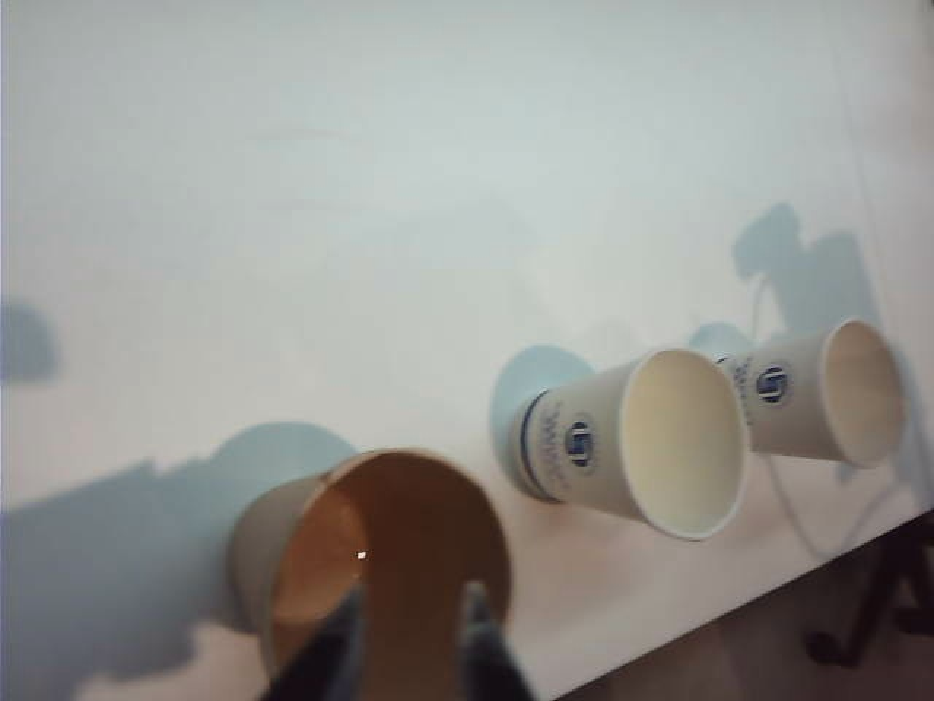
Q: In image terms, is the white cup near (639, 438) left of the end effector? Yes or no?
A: no
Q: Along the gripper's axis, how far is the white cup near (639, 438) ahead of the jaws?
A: 0.164 m
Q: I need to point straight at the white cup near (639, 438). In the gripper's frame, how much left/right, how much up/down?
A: 0.076 m right and 0.089 m down
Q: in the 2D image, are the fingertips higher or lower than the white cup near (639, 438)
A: lower
